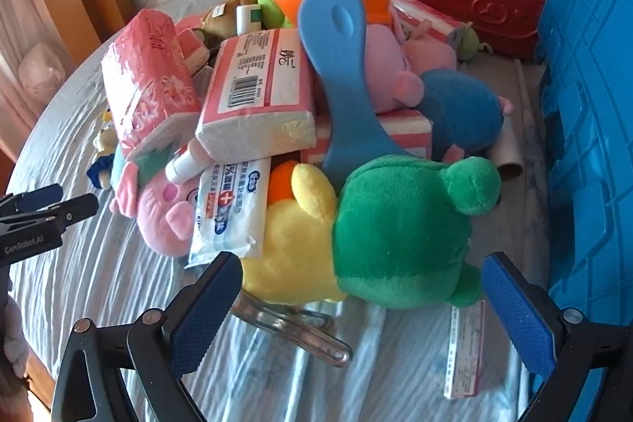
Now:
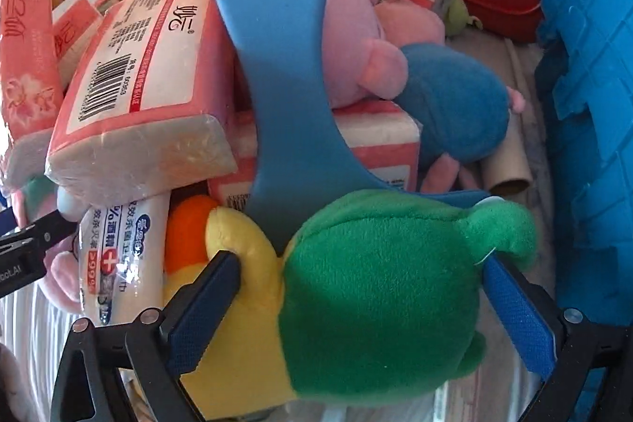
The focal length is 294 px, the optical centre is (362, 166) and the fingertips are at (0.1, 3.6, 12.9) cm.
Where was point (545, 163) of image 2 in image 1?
[542, 156]
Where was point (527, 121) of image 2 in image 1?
[527, 124]
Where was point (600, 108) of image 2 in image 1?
[564, 104]
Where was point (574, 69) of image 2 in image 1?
[553, 79]
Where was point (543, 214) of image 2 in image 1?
[538, 194]
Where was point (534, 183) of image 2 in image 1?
[530, 170]
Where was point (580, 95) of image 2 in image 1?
[555, 97]
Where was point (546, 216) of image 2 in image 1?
[541, 196]
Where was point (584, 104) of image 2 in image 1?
[557, 104]
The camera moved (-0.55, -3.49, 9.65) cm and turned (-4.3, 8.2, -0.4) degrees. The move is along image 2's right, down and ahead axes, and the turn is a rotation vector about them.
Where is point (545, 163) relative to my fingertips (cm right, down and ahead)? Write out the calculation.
Match in image 1: (542, 156)
Lens distortion: large, but it has little effect on this depth
Corrected for the turn = (542, 156) rotated by (4.3, -8.2, 0.4) degrees = (489, 136)
Disparity in x = 489 - 545 = -56 px
Pixels from centre = 489 - 362 = 127 px
Depth = (focal length × move right - pixels from centre × move ahead) / disparity = (294 × (-0.55) - 127 × 9.65) / (-56) = (-161.7 - 1225.55) / (-56) = -1387.25 / (-56) = 24.8 cm
Right of the camera ≈ 18.0 cm
Down from the camera ≈ -0.3 cm
From the fingertips = (right, down, depth) - fingertips = (18.0, -0.3, 24.8) - (0.1, 3.6, 12.9) = (17.9, -3.9, 11.9) cm
Would closing now pinch that exact spot? no
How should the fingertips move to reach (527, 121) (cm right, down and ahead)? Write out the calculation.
Match in image 1: (527, 124)
Lens distortion: too large to triangulate
Depth by eye ≈ 28.1 cm
Right of the camera ≈ 18.0 cm
Down from the camera ≈ -4.9 cm
From the fingertips = (right, down, depth) - fingertips = (18.0, -4.9, 28.1) - (0.1, 3.6, 12.9) = (17.9, -8.5, 15.2) cm
Would closing now pinch that exact spot? no
